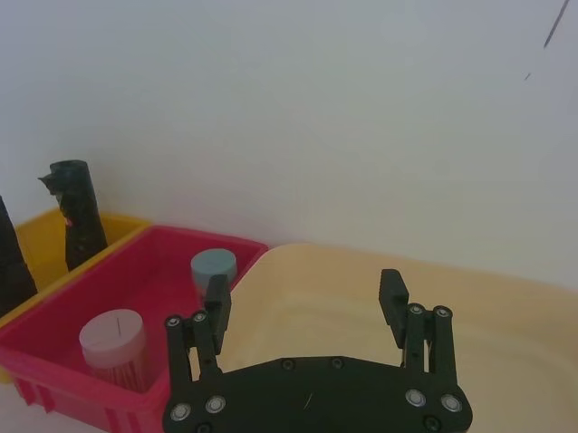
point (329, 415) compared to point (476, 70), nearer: point (329, 415)
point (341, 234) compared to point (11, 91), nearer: point (341, 234)
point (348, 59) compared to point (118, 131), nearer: point (348, 59)
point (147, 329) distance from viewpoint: 41 cm
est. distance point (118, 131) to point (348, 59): 32 cm
